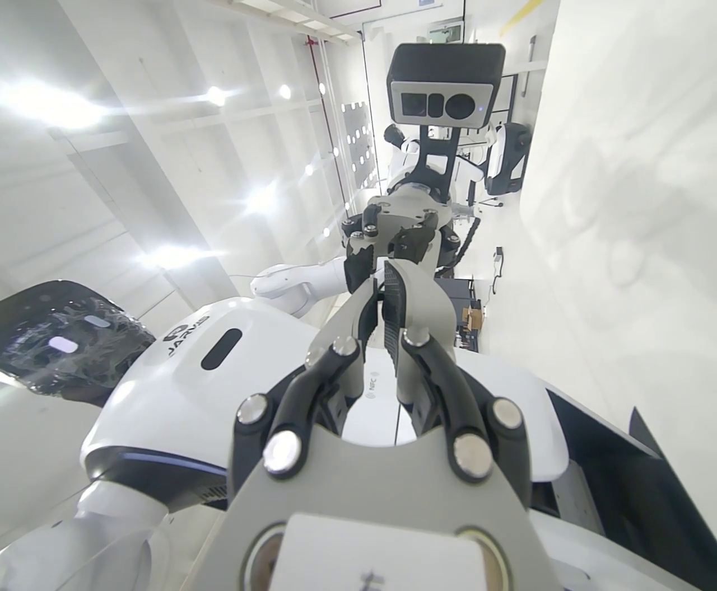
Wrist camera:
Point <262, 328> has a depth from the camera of 0.40 metres.
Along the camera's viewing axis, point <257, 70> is 4.86 metres out.
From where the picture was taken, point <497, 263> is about 3.63 metres away.
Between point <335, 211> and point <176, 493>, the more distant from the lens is point <335, 211>.
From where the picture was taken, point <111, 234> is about 3.35 metres away.
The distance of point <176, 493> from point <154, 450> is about 0.07 metres.
